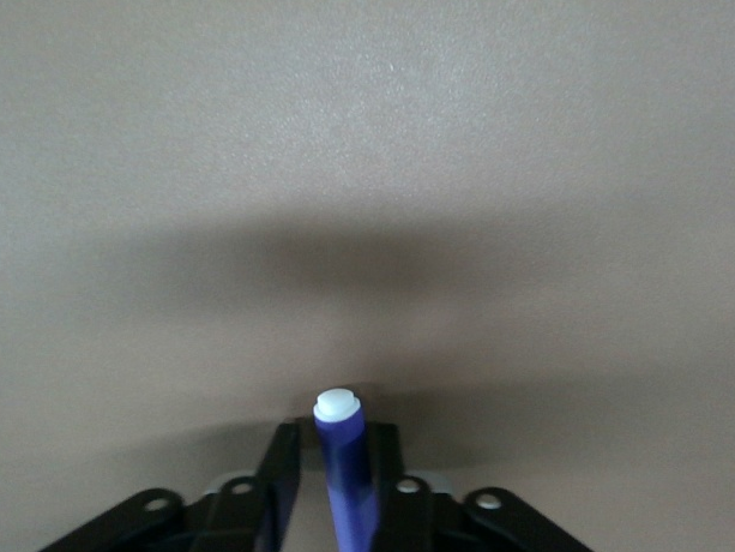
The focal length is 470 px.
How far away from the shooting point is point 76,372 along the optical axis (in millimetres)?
147

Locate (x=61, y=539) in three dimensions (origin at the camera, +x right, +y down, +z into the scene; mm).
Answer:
(-65, 56, 97)

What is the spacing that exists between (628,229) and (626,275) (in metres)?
0.014

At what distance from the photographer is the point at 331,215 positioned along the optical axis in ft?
0.457

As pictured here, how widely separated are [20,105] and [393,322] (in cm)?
12.6

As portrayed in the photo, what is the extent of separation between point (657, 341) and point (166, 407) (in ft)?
0.523

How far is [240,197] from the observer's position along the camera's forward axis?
138 mm

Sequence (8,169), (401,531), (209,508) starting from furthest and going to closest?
(8,169) → (209,508) → (401,531)

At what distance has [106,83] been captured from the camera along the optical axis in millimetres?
132

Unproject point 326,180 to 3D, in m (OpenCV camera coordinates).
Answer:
(-0.012, -0.028, 0.137)

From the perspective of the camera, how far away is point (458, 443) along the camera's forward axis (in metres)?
0.154

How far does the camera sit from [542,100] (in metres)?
0.134

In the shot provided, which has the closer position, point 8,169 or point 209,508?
point 209,508

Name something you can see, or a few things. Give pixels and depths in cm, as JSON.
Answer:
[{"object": "purple pen", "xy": [343, 475], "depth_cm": 14.6}]

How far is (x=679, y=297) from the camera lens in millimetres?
145

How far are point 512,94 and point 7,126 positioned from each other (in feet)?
0.481

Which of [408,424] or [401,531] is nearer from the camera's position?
[401,531]

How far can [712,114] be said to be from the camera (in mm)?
135
